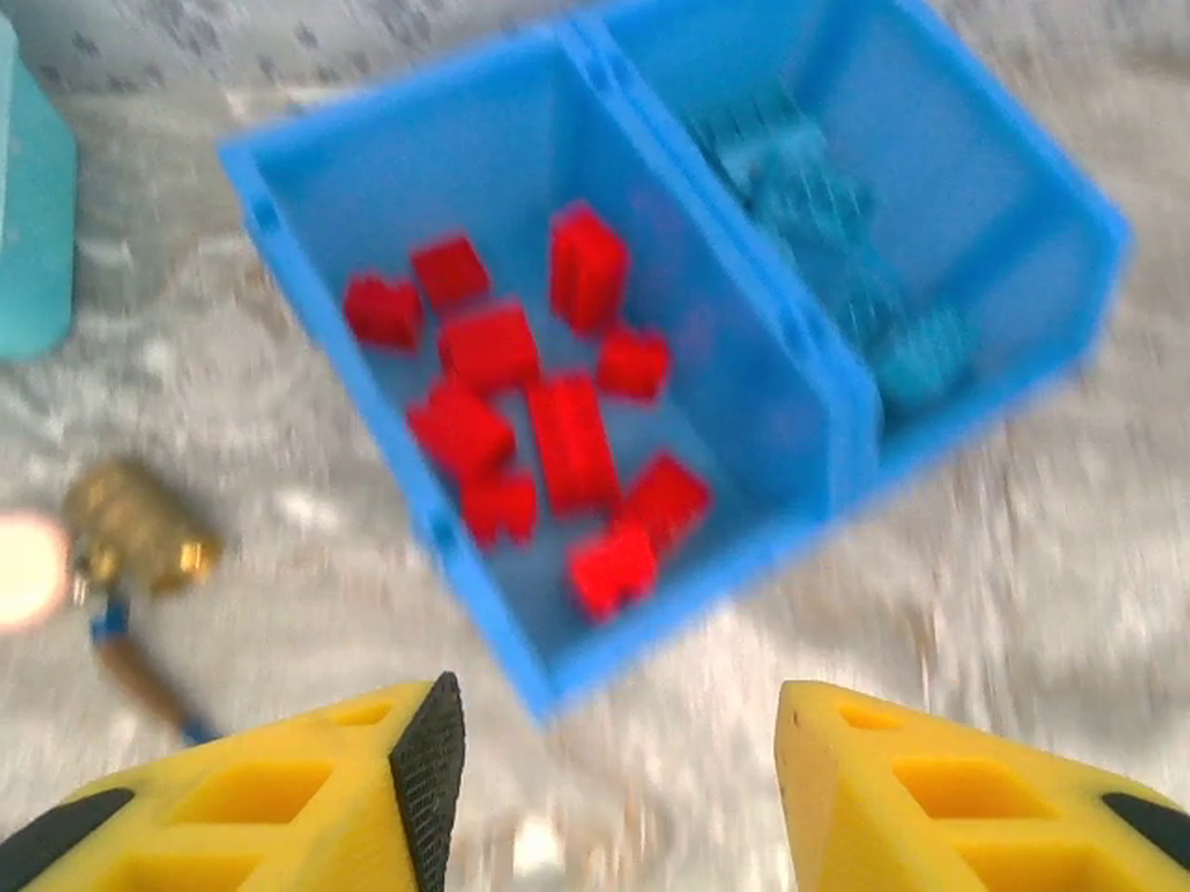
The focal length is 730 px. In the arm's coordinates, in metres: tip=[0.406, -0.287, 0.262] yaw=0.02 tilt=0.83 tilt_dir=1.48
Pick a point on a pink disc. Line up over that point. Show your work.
Pink disc: pixel (34, 547)
Where the gripper would land: (548, 729)
Gap right in the picture ≈ -0.218 m
Gap up in the picture ≈ 0.070 m
Picture right, in the arm's axes = (cos(yaw), sin(yaw)) = (cos(0.02), sin(0.02)) = (1.000, 0.020)
Picture up, in the arm's axes = (-sin(yaw), cos(yaw)) = (-0.020, 1.000)
Move = gap right × picture right + gap up × picture up = -0.218 × (1.000, 0.020) + 0.070 × (-0.020, 1.000) = (-0.219, 0.066) m
New position = tip + move = (0.406, -0.287) + (-0.219, 0.066) = (0.187, -0.221) m
Length of the move = √((-0.219)² + 0.066²) = 0.229 m
Lined up before moving (within 0.02 m)? 0.229 ≥ 0.02, so no
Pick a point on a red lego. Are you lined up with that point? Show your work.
Red lego: pixel (486, 348)
Where the gripper would land: (548, 729)
Gap right in the picture ≈ -0.034 m
Gap up in the picture ≈ 0.164 m
Picture right, in the arm's axes = (cos(yaw), sin(yaw)) = (cos(0.02), sin(0.02)) = (1.000, 0.020)
Picture up, in the arm's axes = (-sin(yaw), cos(yaw)) = (-0.020, 1.000)
Move = gap right × picture right + gap up × picture up = -0.034 × (1.000, 0.020) + 0.164 × (-0.020, 1.000) = (-0.037, 0.163) m
New position = tip + move = (0.406, -0.287) + (-0.037, 0.163) = (0.369, -0.124) m
Length of the move = √((-0.037)² + 0.163²) = 0.167 m
Lined up (within 0.02 m)? 0.167 ≥ 0.02, so no
